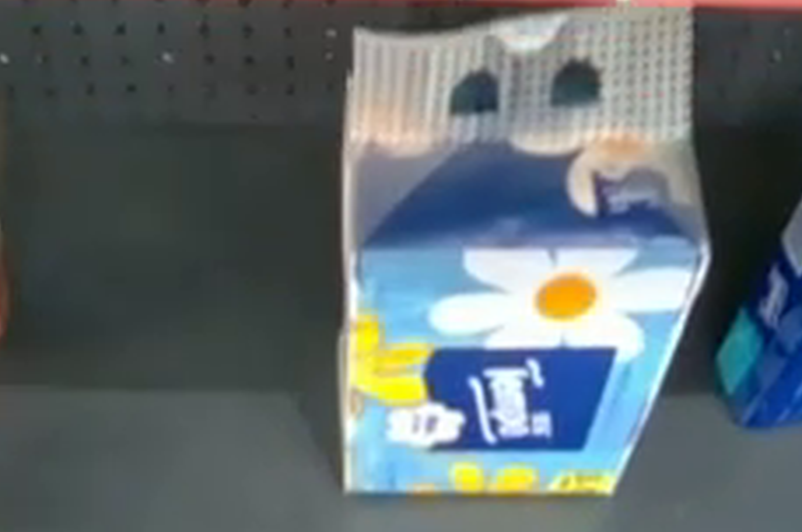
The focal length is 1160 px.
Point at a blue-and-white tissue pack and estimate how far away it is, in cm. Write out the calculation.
Pixel: (527, 232)
Endpoints: (344, 250), (705, 250)
Apparent size = 705 - 344 = 361 px
True size ≈ 13.7 cm
Depth = focal length * true size / apparent size = 1160 * 13.7 / 361 = 44.0 cm
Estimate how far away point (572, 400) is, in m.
0.51
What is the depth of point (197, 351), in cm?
63.7
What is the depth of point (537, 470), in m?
0.56
